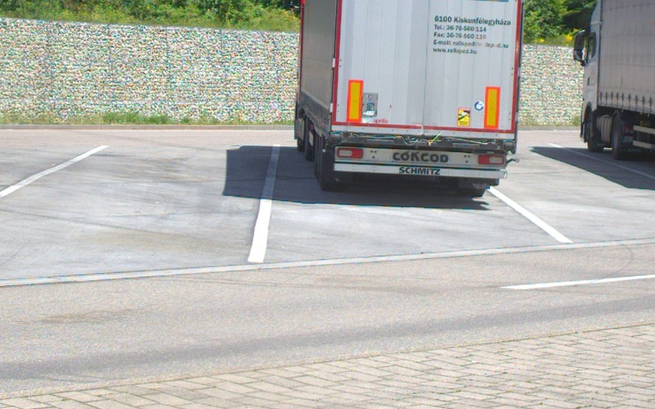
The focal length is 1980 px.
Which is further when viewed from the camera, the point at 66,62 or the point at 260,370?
the point at 66,62

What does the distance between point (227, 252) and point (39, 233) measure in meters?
2.41

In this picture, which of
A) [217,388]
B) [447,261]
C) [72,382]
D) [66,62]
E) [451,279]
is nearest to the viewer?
[217,388]

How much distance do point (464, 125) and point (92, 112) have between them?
2512 centimetres

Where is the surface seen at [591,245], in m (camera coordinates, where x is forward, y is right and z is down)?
(22.48, 2.99, 0.45)

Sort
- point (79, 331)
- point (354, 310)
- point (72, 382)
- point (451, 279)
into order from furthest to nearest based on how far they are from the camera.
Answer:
point (451, 279) → point (354, 310) → point (79, 331) → point (72, 382)

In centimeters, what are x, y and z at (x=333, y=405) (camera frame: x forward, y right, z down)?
(919, 3, 92)

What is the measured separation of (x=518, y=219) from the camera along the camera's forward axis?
2573 cm

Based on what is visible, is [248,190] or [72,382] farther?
[248,190]

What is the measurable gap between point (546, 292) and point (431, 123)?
35.1ft

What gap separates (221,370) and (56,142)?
95.8 feet

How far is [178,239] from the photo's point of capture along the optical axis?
21050 mm

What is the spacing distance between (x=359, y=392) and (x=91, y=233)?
1215 cm

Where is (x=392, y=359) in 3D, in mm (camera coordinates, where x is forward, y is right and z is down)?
(10489, 342, 809)

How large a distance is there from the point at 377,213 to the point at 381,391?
1573 cm

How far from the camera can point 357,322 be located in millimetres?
13557

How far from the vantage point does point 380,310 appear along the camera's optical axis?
14.5 m

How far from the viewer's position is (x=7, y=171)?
98.6ft

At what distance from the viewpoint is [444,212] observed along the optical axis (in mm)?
26248

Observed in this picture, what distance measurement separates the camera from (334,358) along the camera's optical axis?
11578 mm

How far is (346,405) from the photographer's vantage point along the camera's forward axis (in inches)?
362

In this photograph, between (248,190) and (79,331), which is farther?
(248,190)

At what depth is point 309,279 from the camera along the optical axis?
17.2 m
